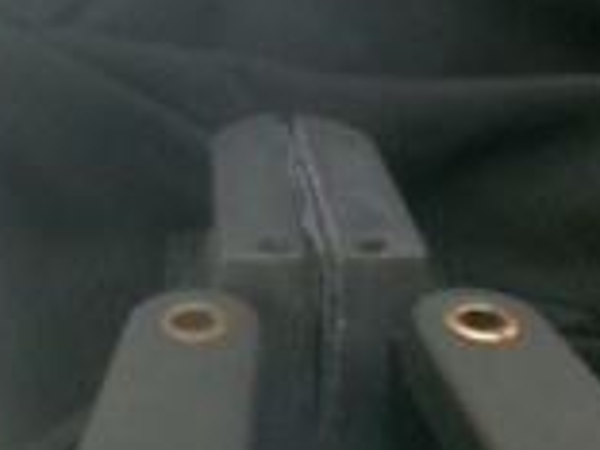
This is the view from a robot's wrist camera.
Prompt: Pick the nearer of the point at (101, 421) and the point at (494, 5).
Response: Looks like the point at (101, 421).

Prompt: Looking at this photo, what's the depth of the point at (421, 40), in millimetres?
Response: 147mm.

Prompt: In terms of distance to the camera, which is greater: the point at (21, 148) or the point at (198, 344)?
Response: The point at (21, 148) sits farther back.

Prompt: How far is the point at (198, 344) to the point at (21, 148), in millimetres?
Response: Looks like 83mm.

